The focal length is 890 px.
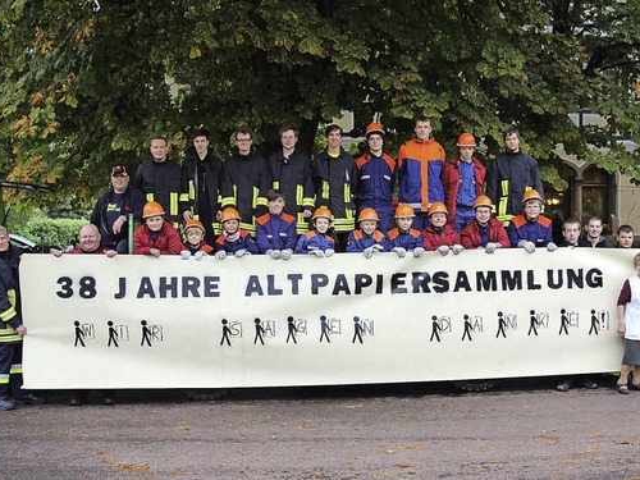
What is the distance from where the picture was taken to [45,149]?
12479mm

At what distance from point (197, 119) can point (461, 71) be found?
3.75m

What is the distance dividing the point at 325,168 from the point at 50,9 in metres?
4.53

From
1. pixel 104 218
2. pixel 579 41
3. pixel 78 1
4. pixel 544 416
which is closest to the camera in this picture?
pixel 544 416

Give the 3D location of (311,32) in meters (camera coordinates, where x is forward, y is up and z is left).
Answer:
(10.79, 2.52, 0.10)

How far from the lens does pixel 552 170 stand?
40.8ft

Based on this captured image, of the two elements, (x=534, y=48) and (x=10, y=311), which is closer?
(x=10, y=311)

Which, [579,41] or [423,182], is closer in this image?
[423,182]

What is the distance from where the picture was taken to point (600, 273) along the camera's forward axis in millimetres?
9420

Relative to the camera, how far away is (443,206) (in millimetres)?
9463

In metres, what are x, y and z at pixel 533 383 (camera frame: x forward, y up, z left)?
(9.69, -1.58, -2.35)

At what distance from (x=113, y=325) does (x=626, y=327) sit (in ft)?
17.4

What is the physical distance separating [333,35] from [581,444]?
239 inches

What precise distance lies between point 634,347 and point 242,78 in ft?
21.9

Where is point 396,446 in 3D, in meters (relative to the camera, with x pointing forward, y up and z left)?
(7.18, -1.68, -0.62)

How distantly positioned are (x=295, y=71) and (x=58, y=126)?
330cm

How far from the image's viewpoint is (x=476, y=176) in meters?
10.3

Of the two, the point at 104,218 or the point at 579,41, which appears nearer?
the point at 104,218

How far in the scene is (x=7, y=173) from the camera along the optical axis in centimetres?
1270

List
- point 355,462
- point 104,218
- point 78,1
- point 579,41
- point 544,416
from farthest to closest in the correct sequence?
point 579,41
point 78,1
point 104,218
point 544,416
point 355,462

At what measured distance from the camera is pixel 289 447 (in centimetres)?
723

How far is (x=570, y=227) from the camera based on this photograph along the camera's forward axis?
953 cm

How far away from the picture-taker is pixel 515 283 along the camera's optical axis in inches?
365
